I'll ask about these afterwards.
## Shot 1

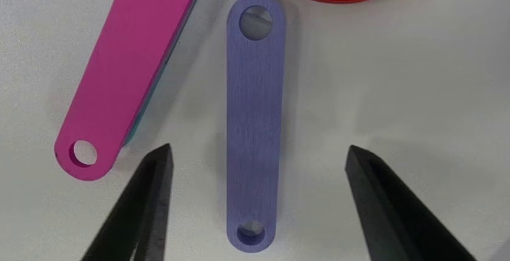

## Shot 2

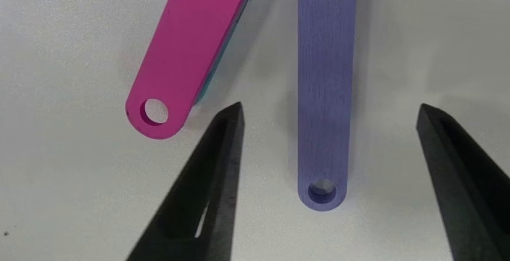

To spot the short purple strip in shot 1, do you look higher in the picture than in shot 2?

no

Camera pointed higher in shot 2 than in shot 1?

no

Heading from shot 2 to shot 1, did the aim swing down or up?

up

